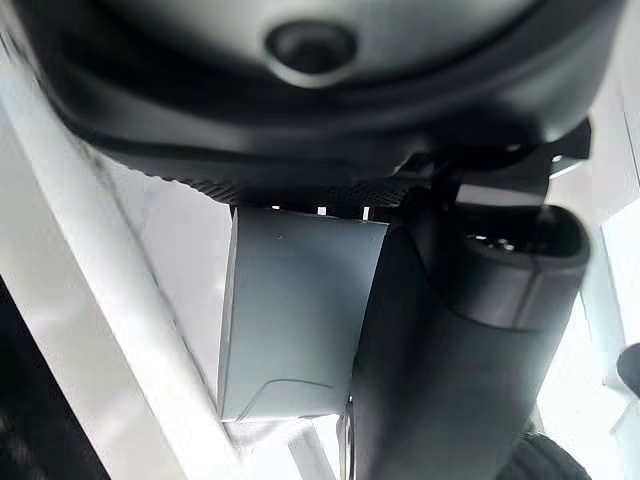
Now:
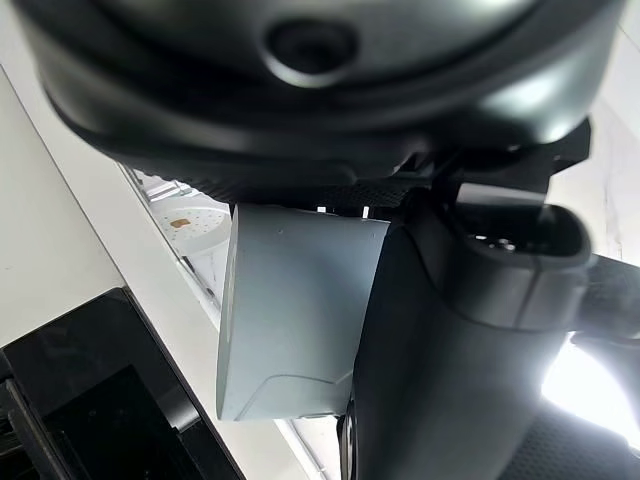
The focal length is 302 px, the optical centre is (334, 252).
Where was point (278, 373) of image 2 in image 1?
moved
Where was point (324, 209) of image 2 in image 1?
moved
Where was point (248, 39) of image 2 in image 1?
on the gripper
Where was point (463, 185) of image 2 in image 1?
on the gripper
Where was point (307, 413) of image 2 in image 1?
moved
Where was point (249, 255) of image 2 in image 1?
moved
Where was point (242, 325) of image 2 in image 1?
moved
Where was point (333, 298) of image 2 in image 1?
moved
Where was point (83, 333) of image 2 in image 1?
out of view
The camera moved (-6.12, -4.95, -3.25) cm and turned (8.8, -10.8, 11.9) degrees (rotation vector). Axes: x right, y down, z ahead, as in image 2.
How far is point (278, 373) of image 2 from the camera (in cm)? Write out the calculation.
Same point in image 1: it moved, so can't triangulate
Depth by eye: about 9.2 cm
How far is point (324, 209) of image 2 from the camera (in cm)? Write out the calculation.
Same point in image 1: it moved, so can't triangulate
Depth by eye: about 9.6 cm
